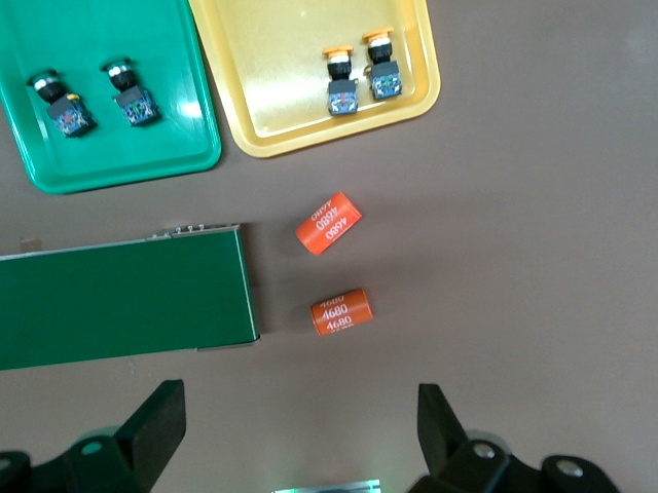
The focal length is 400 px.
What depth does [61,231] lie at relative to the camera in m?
0.550

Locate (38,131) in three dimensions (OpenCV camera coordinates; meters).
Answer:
(-0.383, -0.152, 0.515)

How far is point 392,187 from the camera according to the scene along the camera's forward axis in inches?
21.44

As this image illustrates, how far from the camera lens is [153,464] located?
0.403 feet

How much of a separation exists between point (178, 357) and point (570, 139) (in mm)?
640

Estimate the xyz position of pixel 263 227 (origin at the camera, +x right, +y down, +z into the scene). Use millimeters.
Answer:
(-94, -29, 555)

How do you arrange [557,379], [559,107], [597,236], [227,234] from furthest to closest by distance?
[557,379] → [597,236] → [559,107] → [227,234]

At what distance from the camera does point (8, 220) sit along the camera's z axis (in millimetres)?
545

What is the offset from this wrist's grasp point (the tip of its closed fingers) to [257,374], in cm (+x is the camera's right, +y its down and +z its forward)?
(-10.3, 13.5, 44.8)

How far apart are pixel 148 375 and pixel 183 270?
22.4 centimetres

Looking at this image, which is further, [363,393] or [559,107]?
[363,393]

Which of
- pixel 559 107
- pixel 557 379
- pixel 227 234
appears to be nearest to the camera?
pixel 227 234

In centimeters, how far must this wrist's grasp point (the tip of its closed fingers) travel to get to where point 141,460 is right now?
6.6

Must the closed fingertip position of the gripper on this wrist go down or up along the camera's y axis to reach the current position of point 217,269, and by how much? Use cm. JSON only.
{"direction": "up", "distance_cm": 3.3}

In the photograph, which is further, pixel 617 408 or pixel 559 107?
pixel 617 408

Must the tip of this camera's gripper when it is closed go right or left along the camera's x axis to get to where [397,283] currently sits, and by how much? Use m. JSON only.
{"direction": "right", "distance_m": 0.106}

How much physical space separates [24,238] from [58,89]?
0.709ft

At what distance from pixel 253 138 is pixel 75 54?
0.246 metres

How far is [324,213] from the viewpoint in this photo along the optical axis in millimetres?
519

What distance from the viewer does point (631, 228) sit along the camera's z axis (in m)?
0.564

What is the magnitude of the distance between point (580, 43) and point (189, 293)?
58.9cm

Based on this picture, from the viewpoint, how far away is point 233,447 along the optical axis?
644mm

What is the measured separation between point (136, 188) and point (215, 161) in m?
0.122

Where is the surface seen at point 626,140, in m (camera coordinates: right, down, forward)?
(0.399, -0.146, 0.533)

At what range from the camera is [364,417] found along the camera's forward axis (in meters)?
0.635

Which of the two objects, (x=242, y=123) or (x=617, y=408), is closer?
(x=242, y=123)

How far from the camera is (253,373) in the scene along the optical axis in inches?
24.07
